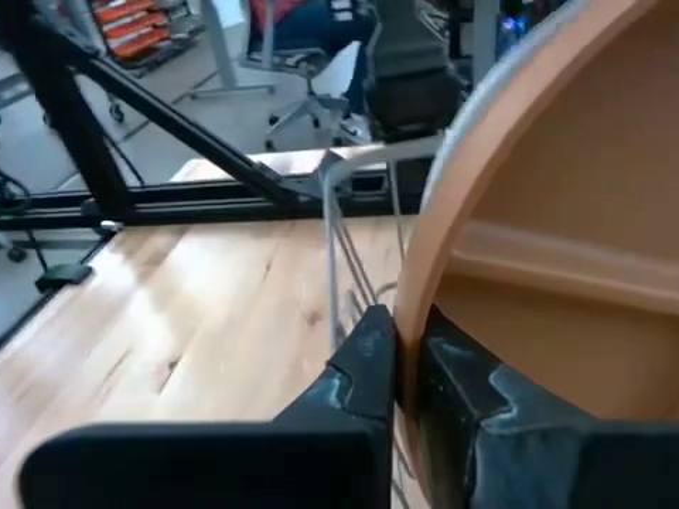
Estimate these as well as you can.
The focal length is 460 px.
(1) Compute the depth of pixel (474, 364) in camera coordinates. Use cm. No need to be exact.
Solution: 7 cm
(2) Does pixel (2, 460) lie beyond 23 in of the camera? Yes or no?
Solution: no
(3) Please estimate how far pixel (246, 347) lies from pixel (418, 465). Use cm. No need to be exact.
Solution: 30 cm
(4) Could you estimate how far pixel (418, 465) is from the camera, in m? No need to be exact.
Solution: 0.09 m
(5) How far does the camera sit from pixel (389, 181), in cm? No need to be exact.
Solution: 51 cm
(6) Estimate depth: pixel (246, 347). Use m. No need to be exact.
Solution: 0.37 m
